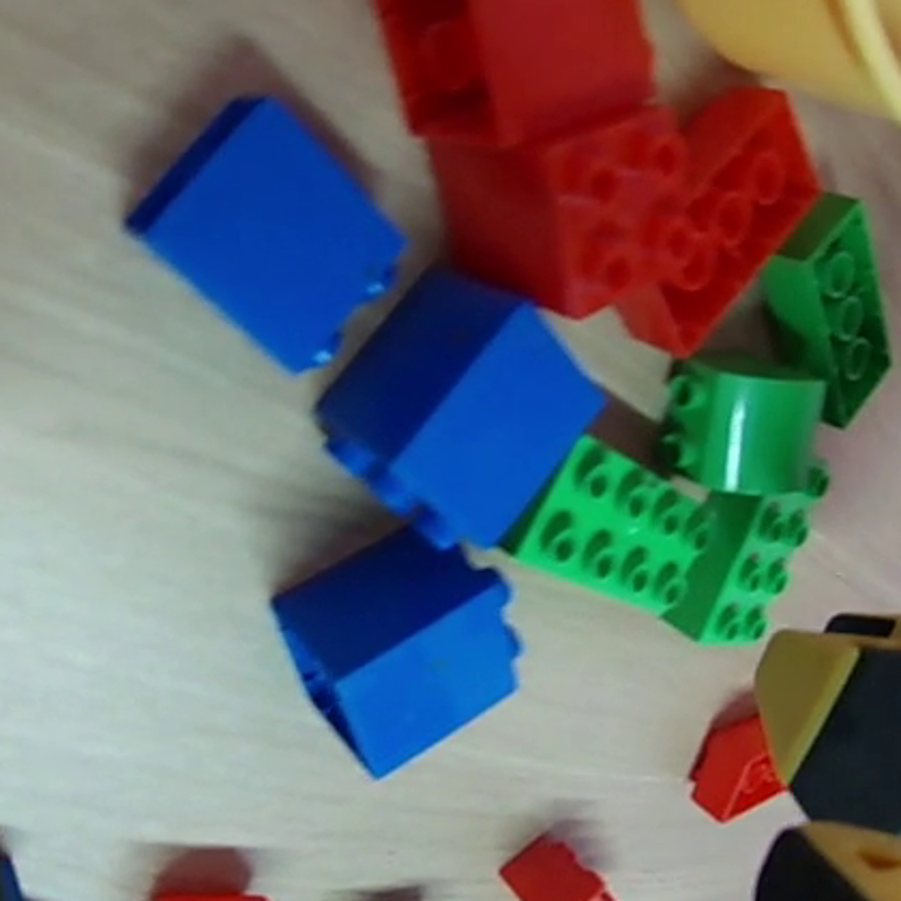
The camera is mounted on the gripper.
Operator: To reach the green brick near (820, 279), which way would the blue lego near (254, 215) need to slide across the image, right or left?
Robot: right
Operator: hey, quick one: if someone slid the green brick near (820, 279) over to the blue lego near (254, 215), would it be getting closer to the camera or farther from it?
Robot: closer
